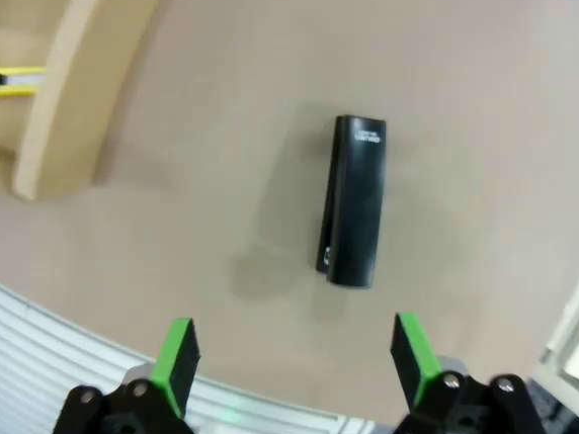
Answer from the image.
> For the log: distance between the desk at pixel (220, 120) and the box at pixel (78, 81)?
0.107m
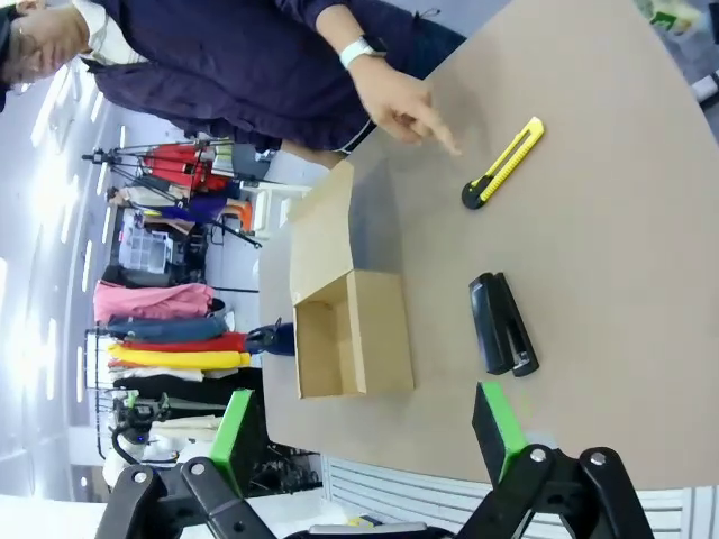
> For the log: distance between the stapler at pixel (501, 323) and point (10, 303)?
4.258m
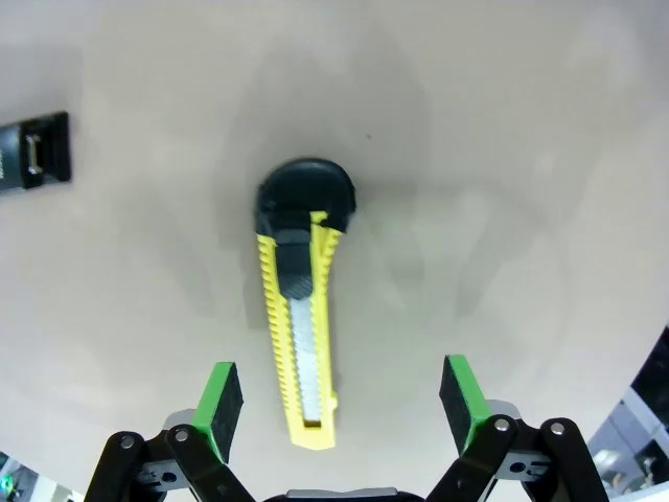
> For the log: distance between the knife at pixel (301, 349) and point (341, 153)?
0.085m
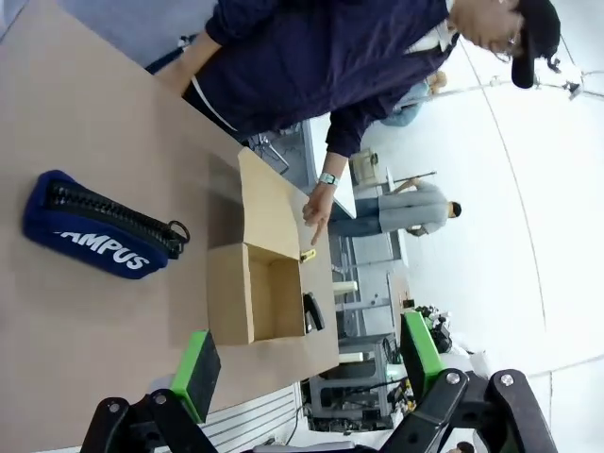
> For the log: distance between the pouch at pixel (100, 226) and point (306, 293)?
0.746m
